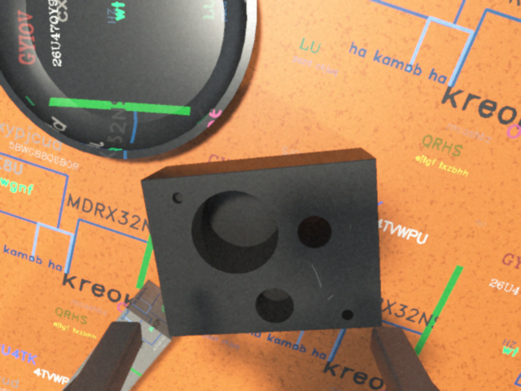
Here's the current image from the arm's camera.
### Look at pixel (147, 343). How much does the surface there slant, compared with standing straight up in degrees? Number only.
90

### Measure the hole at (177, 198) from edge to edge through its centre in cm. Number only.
0.6

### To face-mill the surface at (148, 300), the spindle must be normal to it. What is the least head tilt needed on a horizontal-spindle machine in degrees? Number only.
0

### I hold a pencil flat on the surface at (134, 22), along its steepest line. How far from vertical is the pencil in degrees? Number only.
90

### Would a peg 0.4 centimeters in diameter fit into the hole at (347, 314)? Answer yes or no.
yes

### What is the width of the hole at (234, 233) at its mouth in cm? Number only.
4.9

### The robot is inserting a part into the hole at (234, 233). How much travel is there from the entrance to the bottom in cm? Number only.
4.2

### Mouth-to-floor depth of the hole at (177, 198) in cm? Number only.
0.5

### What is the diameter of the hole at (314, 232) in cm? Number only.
1.9

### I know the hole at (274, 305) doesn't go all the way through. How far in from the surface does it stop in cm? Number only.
2.6

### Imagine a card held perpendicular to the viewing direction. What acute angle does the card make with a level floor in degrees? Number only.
15

